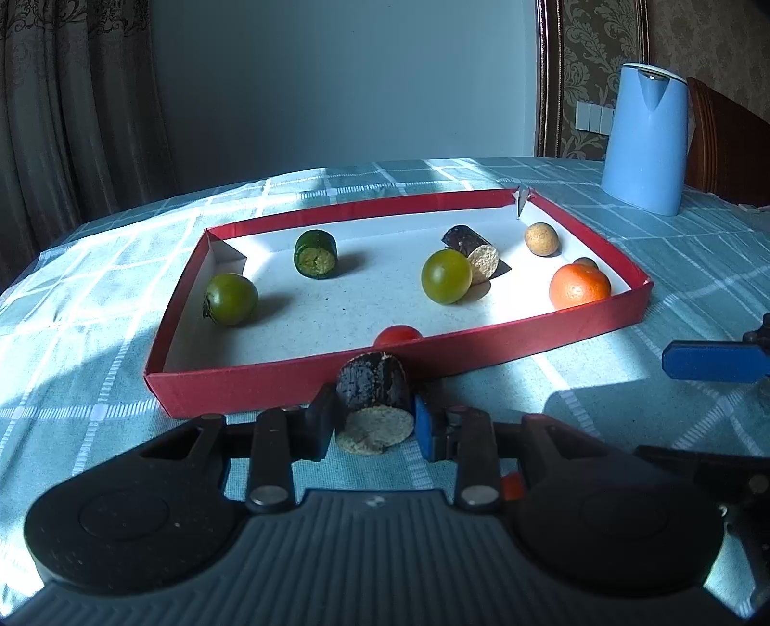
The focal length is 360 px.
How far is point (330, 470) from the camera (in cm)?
14.5
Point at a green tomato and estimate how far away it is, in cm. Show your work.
Position in the image: (447, 272)
Edge pixels: (430, 298), (462, 254)
Apparent size = √((462 − 430)² + (298 − 254)²) = 54 px
Real size ≈ 3.5 cm
Distance from the camera = focal length × real size ÷ apparent size = 360 × 3.5 ÷ 54 = 23.3 cm
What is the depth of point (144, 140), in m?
0.942
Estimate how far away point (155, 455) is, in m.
0.071
